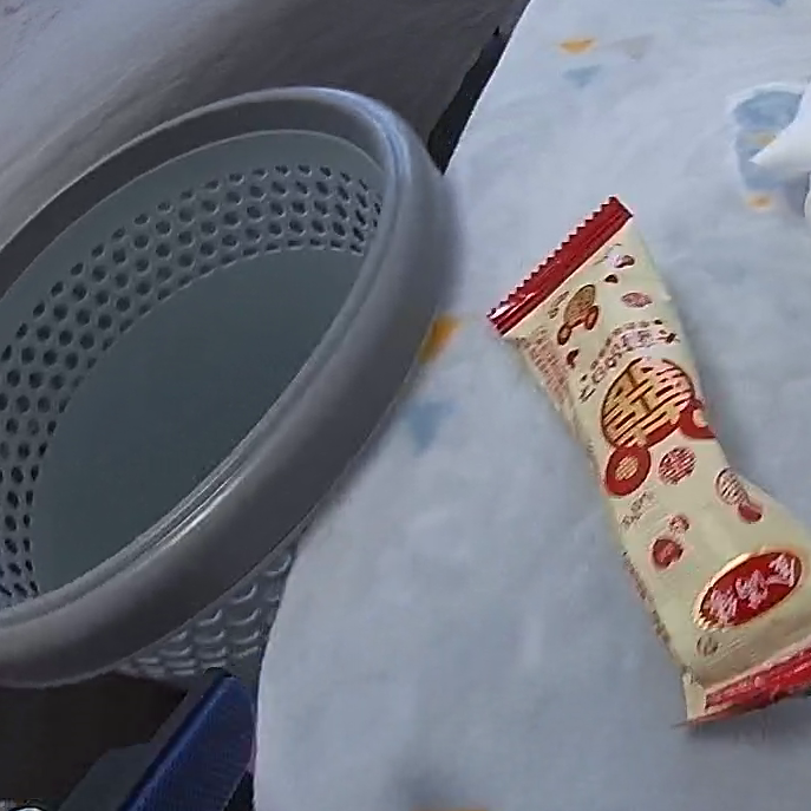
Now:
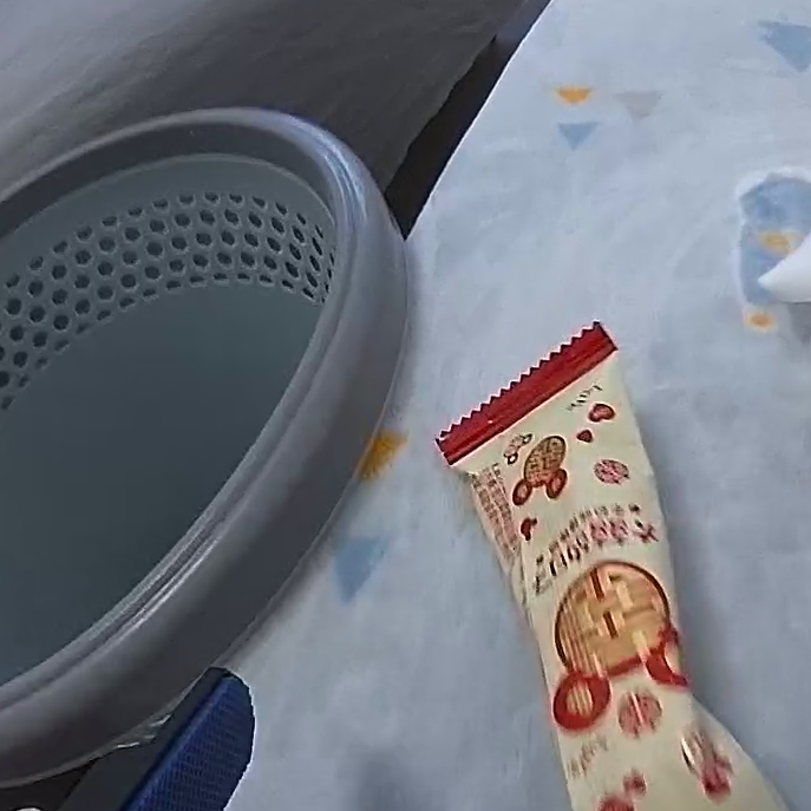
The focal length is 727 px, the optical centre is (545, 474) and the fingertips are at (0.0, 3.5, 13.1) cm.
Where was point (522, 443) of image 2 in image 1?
[560, 300]
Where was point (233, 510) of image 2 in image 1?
[304, 394]
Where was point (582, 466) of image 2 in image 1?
[611, 300]
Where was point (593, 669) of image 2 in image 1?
[634, 441]
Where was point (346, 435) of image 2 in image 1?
[405, 327]
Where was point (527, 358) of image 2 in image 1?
[558, 238]
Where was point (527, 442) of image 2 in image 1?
[564, 298]
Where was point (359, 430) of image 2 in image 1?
[417, 323]
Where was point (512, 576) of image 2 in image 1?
[564, 407]
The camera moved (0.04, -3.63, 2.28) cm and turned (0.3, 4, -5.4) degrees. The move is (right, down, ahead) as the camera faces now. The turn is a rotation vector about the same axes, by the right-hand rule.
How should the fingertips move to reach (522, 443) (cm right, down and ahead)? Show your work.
In image 1: (560, 300)
Lens distortion: small
With the camera's turn undone = (560, 300) rotated by (-0.3, -4, 5.4) degrees = (525, 304)
Disparity in y = 304 - 443 = -139 px
Pixels from centre = 304 - 474 = -170 px
Depth = (focal length · move down - pixels from centre · move ahead) / disparity = (727 · (-3.63) - (-170) · 2.28) / (-139) = (-2639.01 - (-387.6)) / (-139) = -2251.41 / (-139) = 16.2 cm
Right of the camera = (x - centre x) · depth / focal length = (522 - 545) · 16.2 / 727 = -0.5 cm
Down from the camera = (y - centre y) · depth / focal length = (443 - 474) · 16.2 / 727 = -0.7 cm
Offset = (right, down, depth) - fingertips = (-0.5, -0.7, 16.2) - (0.0, 3.5, 13.1) = (-0.5, -4.2, 3.1) cm
Between the fingers? no
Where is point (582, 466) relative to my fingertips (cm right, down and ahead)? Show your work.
In image 1: (611, 300)
Lens distortion: small
With the camera's turn undone = (611, 300) rotated by (-0.3, -4, 5.4) degrees = (576, 309)
Disparity in y = 309 - 466 = -157 px
Pixels from centre = 309 - 474 = -165 px
Depth = (focal length · move down - pixels from centre · move ahead) / disparity = (727 · (-3.63) - (-165) · 2.28) / (-157) = (-2639.01 - (-376.2)) / (-157) = -2262.81 / (-157) = 14.4 cm
Right of the camera = (x - centre x) · depth / focal length = (582 - 545) · 14.4 / 727 = 0.7 cm
Down from the camera = (y - centre y) · depth / focal length = (466 - 474) · 14.4 / 727 = -0.2 cm
Offset = (right, down, depth) - fingertips = (0.7, -0.2, 14.4) - (0.0, 3.5, 13.1) = (0.7, -3.7, 1.3) cm
Between the fingers? no
